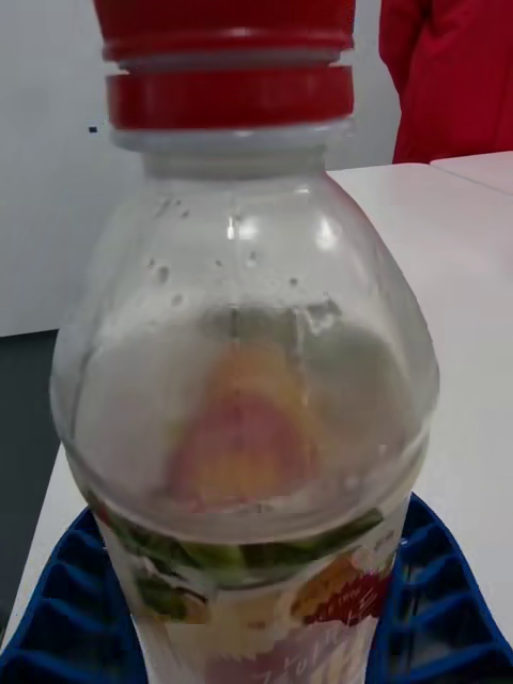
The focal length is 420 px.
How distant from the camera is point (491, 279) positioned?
421mm

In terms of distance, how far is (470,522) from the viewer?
0.675 feet

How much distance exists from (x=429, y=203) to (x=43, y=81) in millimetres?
1303

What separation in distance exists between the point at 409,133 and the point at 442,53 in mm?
177

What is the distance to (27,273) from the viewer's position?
1.671 meters

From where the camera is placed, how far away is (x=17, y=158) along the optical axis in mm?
1424

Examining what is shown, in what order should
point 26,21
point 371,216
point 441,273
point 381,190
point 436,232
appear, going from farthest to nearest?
point 26,21 > point 381,190 > point 371,216 > point 436,232 > point 441,273

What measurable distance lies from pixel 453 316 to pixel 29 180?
156.4 centimetres

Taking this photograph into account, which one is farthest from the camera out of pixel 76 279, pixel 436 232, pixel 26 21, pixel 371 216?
pixel 76 279

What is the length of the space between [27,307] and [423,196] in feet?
5.421

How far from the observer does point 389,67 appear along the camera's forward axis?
41.92 inches

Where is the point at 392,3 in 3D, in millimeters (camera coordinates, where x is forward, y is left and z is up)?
(927, -314, 763)

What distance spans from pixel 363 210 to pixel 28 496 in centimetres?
116.4

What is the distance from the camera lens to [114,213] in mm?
1567

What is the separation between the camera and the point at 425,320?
365 millimetres

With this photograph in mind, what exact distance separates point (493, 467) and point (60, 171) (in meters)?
1.619

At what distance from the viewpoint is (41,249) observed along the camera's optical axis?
5.304 ft

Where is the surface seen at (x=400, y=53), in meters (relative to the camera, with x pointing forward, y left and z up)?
(0.998, -0.356, 0.702)

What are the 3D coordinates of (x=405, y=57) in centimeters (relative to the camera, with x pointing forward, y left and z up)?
(99.6, -36.8, 69.2)

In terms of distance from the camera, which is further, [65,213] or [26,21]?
[65,213]

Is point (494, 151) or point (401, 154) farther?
point (401, 154)

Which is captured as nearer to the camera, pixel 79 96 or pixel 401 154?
pixel 401 154

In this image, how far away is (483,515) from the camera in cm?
20.8
